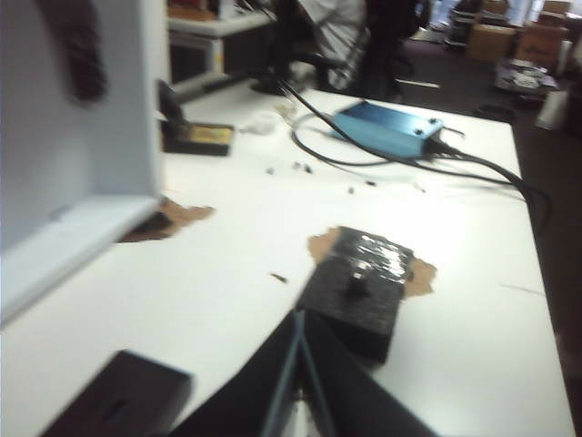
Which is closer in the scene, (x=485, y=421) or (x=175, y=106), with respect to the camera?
(x=485, y=421)

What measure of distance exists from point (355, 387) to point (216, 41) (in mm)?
1764

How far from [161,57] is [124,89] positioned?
42.9 centimetres

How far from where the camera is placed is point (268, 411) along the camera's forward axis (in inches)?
2.82

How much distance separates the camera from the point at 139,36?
0.33 m

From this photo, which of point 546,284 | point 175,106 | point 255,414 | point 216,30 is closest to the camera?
point 255,414

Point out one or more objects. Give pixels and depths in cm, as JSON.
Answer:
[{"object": "blue box", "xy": [391, 127], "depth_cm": 55.8}, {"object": "sponge", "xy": [359, 301], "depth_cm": 30.1}]

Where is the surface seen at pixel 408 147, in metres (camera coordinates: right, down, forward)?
(0.146, -0.097, 0.549)

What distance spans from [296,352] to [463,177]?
54.1 centimetres

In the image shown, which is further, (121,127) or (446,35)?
(446,35)

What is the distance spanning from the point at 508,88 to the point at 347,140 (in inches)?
169.78

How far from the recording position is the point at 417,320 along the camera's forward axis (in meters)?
0.34

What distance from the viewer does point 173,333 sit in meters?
0.30

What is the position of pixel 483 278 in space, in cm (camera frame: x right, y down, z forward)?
(17.6, 5.6, 39.7)

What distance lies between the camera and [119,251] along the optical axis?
1.219ft

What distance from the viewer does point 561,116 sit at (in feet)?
10.99

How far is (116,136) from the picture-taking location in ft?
1.22

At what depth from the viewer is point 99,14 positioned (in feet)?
1.01
